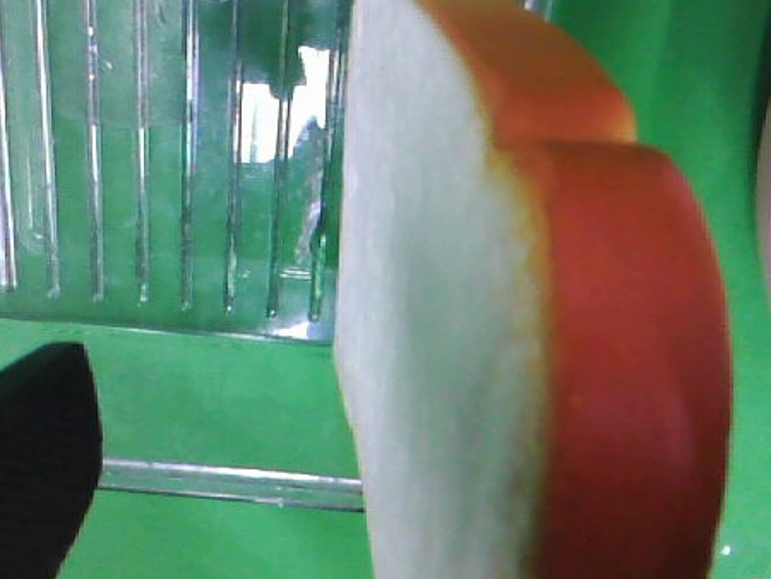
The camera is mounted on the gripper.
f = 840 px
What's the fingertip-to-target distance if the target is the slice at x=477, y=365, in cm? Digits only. 3.4
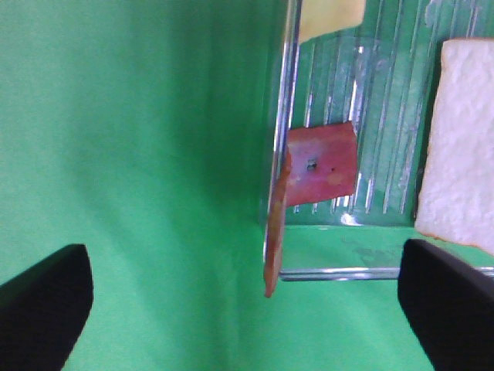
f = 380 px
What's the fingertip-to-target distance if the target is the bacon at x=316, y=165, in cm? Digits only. 10.6
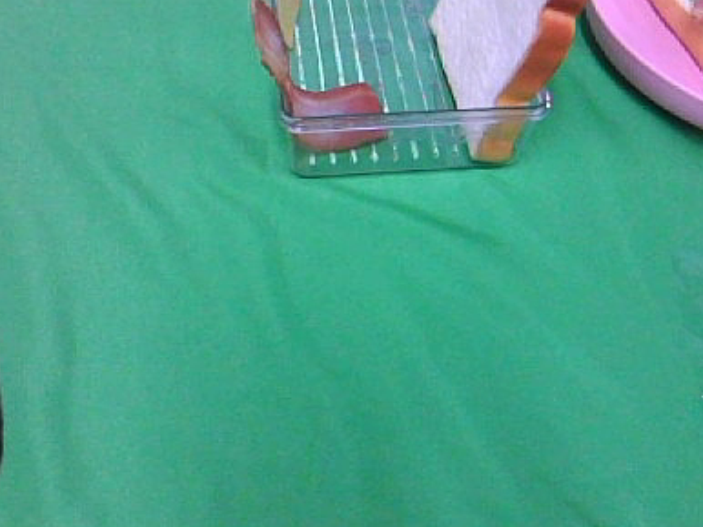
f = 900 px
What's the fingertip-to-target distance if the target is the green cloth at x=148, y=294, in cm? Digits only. 30.9
